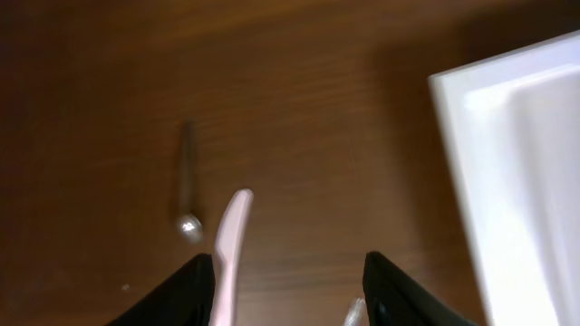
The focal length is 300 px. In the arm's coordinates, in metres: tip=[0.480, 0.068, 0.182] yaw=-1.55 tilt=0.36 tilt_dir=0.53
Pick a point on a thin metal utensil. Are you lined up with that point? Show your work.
Thin metal utensil: at (188, 222)
Spot straight below the gripper: (326, 171)
Gap right in the image ≈ -0.146 m
Gap up in the image ≈ -0.061 m
Image right, in the arm's axes = (cos(yaw), sin(yaw)) = (cos(-1.55), sin(-1.55)) = (0.021, -1.000)
Image up, in the arm's axes = (-sin(yaw), cos(yaw)) = (1.000, 0.021)
Move = gap right · image right + gap up · image up = -0.146 · (0.021, -1.000) + (-0.061) · (1.000, 0.021) = (-0.064, 0.145) m
Target = tip + move = (0.480, 0.068) + (-0.064, 0.145) = (0.416, 0.213) m
Length of the move = √((-0.064)² + 0.145²) = 0.158 m
Lined up (within 0.02 m)? 0.158 ≥ 0.02, so no
